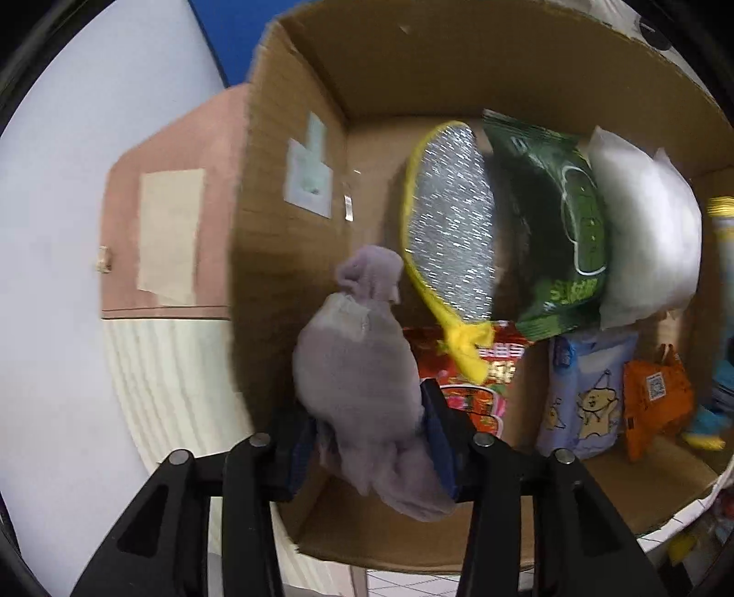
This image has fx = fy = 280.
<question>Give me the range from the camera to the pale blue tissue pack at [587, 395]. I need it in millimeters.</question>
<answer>The camera is 134 millimeters from the pale blue tissue pack at [587, 395].</answer>
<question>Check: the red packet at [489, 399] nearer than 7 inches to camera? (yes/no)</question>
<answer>yes</answer>
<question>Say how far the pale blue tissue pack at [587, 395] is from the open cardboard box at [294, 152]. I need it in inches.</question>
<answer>Looks like 8.5 inches.</answer>
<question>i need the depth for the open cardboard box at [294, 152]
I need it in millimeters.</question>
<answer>Somewhere near 111 millimeters.</answer>
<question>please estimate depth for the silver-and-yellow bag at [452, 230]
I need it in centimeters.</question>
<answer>Approximately 11.9 centimeters.</answer>
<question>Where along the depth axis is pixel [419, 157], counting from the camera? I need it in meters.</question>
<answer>Maybe 0.119 meters.</answer>
